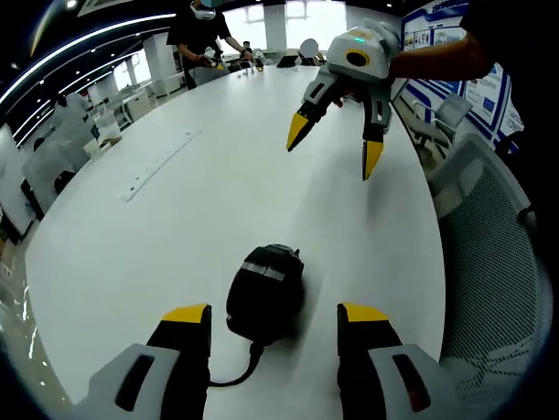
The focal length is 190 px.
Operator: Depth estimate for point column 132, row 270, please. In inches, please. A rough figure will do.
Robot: About 9 inches
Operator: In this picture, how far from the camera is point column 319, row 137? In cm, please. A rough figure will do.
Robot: About 42 centimetres
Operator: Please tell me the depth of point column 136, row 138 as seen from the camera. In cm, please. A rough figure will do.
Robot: About 55 centimetres
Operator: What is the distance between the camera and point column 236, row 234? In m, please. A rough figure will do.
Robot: About 0.25 metres
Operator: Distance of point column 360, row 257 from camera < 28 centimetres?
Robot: Yes
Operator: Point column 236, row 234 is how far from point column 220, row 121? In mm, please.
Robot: About 426 millimetres
